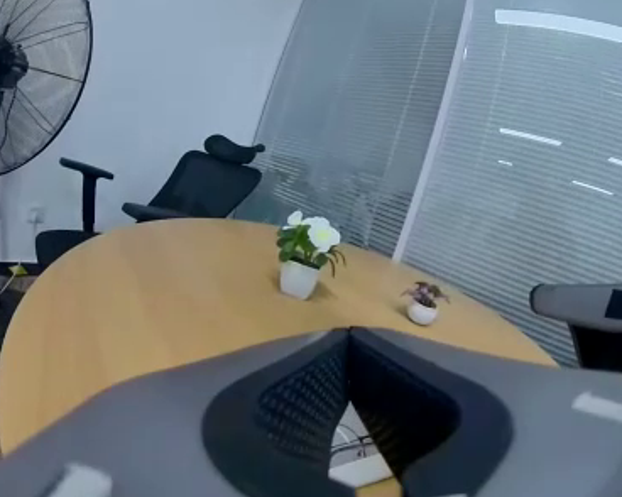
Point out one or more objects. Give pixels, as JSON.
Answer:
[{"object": "standing fan", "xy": [0, 66]}, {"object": "case", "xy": [359, 462]}]

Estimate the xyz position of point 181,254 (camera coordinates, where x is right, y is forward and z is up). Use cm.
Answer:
(-26.3, 50.8, -1.7)

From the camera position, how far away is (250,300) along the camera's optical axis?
17.08 inches

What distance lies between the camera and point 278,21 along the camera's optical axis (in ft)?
4.204

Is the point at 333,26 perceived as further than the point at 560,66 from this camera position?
Yes

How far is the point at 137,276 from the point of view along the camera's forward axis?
0.388m

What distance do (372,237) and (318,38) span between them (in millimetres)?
1182

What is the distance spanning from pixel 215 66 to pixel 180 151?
0.548m

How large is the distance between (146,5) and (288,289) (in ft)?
5.428

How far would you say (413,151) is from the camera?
90.3 centimetres

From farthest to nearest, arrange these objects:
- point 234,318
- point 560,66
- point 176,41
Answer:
point 176,41
point 560,66
point 234,318

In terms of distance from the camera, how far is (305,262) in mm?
457

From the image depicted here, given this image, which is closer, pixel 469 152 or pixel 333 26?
pixel 469 152

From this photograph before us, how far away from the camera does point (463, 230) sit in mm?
801

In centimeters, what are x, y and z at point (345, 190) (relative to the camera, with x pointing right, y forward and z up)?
(15.3, 111.7, 26.2)

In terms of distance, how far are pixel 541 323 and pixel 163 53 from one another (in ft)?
6.982

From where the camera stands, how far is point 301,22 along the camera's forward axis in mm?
1240

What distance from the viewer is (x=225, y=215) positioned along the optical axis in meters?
1.125
